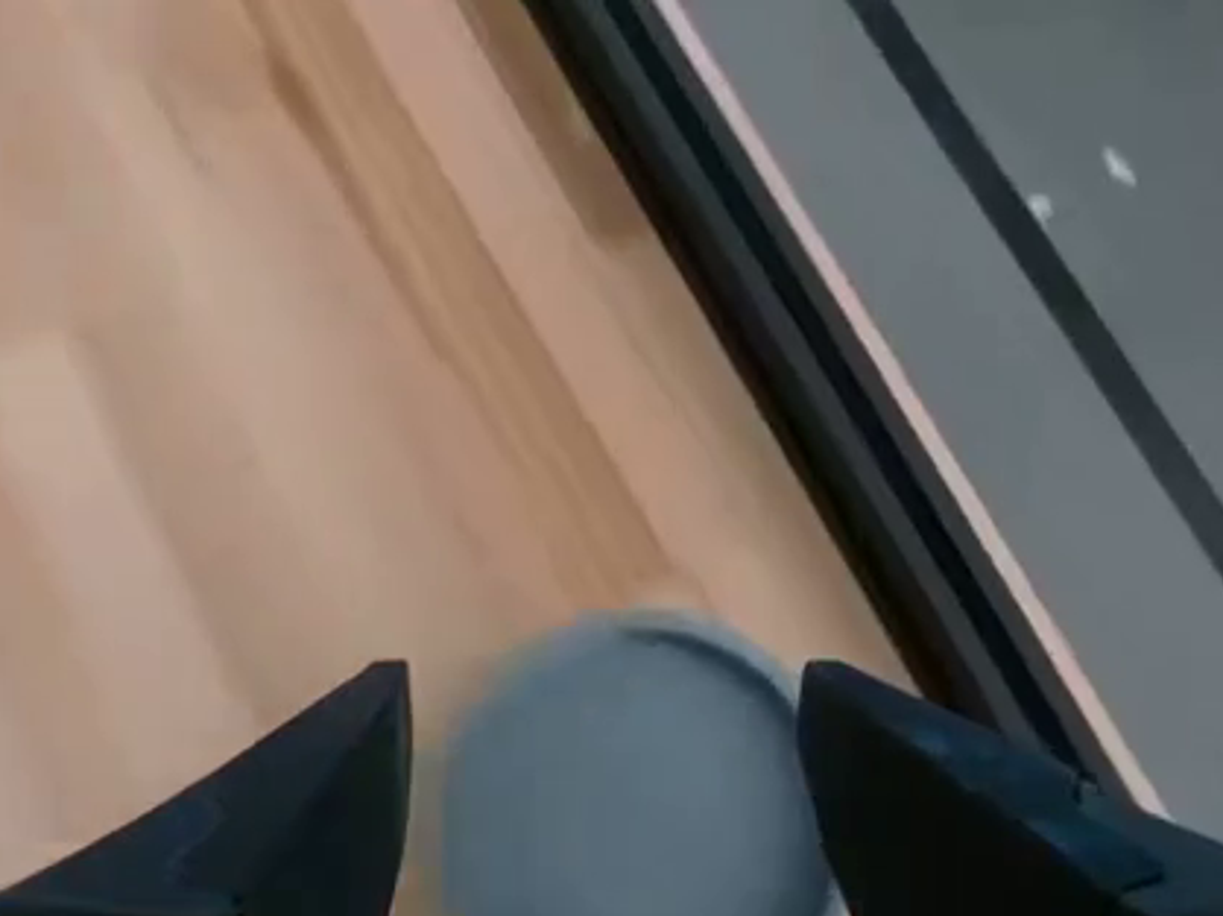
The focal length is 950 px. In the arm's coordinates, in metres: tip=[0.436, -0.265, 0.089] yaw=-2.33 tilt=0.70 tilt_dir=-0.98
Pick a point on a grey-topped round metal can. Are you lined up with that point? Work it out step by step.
Grey-topped round metal can: at (630, 829)
Where the gripper would land if lowered straight down: (543, 737)
Offset right in the image ≈ 0.013 m
Offset up in the image ≈ -0.014 m
Image right, in the arm's axes = (cos(yaw), sin(yaw)) = (cos(-2.33), sin(-2.33)) = (-0.688, -0.725)
Image up, in the arm's axes = (-sin(yaw), cos(yaw)) = (0.725, -0.688)
Move = offset right × image right + offset up × image up = 0.013 × (-0.688, -0.725) + (-0.014) × (0.725, -0.688) = (-0.019, 0.000) m
Target = tip + move = (0.436, -0.265) + (-0.019, 0.000) = (0.417, -0.265) m
Length of the move = √((-0.019)² + 0.000²) = 0.019 m
Lined up (within 0.02 m)? 0.019 < 0.02, so yes
